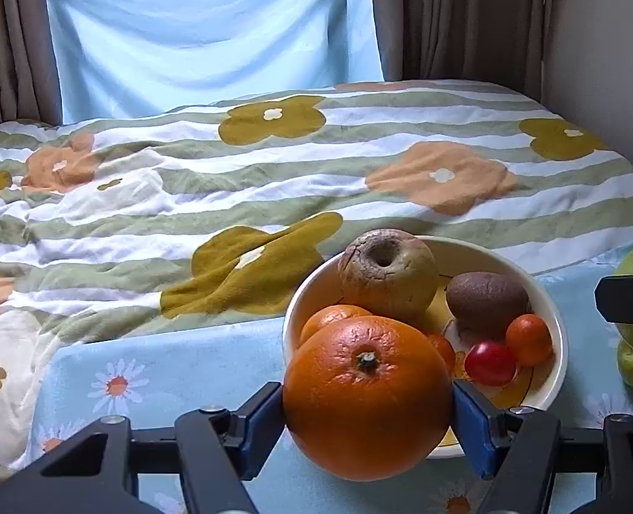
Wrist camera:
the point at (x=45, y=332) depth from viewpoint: 63 cm
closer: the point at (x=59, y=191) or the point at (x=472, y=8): The point at (x=59, y=191)
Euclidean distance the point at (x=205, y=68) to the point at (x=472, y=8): 89 cm
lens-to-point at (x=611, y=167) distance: 79 cm
